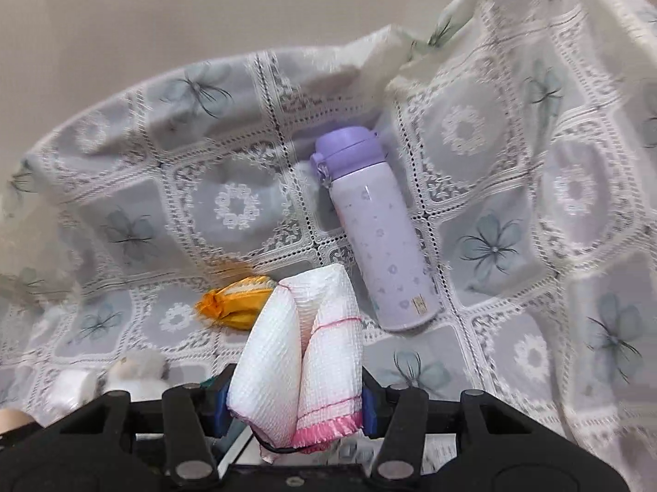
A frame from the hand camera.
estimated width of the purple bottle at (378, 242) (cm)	5.8
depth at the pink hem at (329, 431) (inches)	4.2
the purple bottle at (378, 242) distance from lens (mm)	291
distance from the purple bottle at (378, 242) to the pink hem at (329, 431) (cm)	21.2
